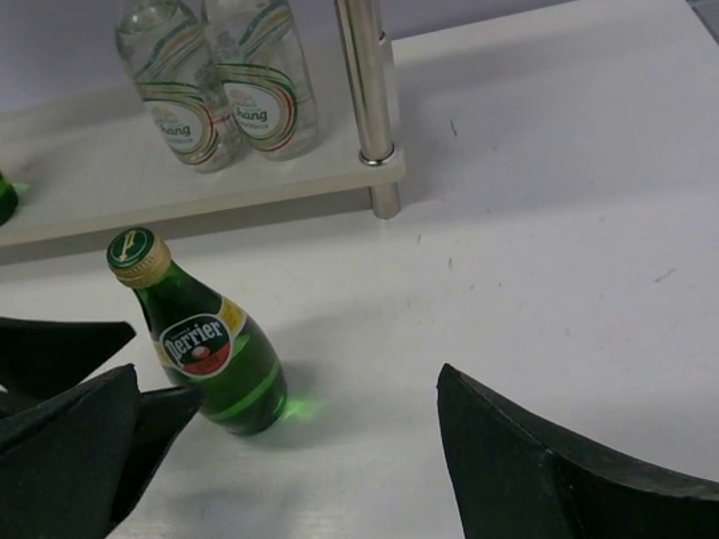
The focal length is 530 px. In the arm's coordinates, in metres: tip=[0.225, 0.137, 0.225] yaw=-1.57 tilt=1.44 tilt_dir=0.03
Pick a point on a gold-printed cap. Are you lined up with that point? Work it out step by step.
Gold-printed cap: pixel (137, 253)
Going straight down, the gripper lands at: (390, 524)
Error right in the image ≈ -0.085 m
Error up in the image ≈ 0.092 m
Image right, in the arm's axes = (cos(yaw), sin(yaw)) = (cos(-1.57), sin(-1.57)) = (0.001, -1.000)
Image up, in the arm's axes = (-sin(yaw), cos(yaw)) = (1.000, 0.001)
Move = error right · image right + error up · image up = -0.085 · (0.001, -1.000) + 0.092 · (1.000, 0.001) = (0.092, 0.085) m
New position = tip + move = (0.225, 0.137) + (0.092, 0.085) = (0.317, 0.222) m
Distance to move = √(0.092² + 0.085²) = 0.125 m
Lined up (within 0.02 m)? 0.125 ≥ 0.02, so no
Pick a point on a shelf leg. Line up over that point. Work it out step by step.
Shelf leg: pixel (365, 59)
Going straight down, the gripper lands at: (390, 524)
Error right in the image ≈ 0.026 m, after correcting for the viewing angle (in raw pixels, the point is left of the landing spot)
Error up in the image ≈ 0.255 m
Image right, in the arm's axes = (cos(yaw), sin(yaw)) = (cos(-1.57), sin(-1.57)) = (0.001, -1.000)
Image up, in the arm's axes = (-sin(yaw), cos(yaw)) = (1.000, 0.001)
Move = error right · image right + error up · image up = 0.026 · (0.001, -1.000) + 0.255 · (1.000, 0.001) = (0.255, -0.026) m
New position = tip + move = (0.225, 0.137) + (0.255, -0.026) = (0.480, 0.111) m
Distance to move = √(0.255² + (-0.026)²) = 0.256 m
Lined up before moving (within 0.02 m)? 0.256 ≥ 0.02, so no
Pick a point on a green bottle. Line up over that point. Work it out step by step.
Green bottle: pixel (211, 346)
Going straight down, the gripper lands at: (390, 524)
Error right in the image ≈ -0.078 m
Error up in the image ≈ 0.077 m
Image right, in the arm's axes = (cos(yaw), sin(yaw)) = (cos(-1.57), sin(-1.57)) = (0.001, -1.000)
Image up, in the arm's axes = (-sin(yaw), cos(yaw)) = (1.000, 0.001)
Move = error right · image right + error up · image up = -0.078 · (0.001, -1.000) + 0.077 · (1.000, 0.001) = (0.077, 0.078) m
New position = tip + move = (0.225, 0.137) + (0.077, 0.078) = (0.302, 0.215) m
Distance to move = √(0.077² + 0.078²) = 0.110 m
Lined up before moving (within 0.02 m)? 0.110 ≥ 0.02, so no
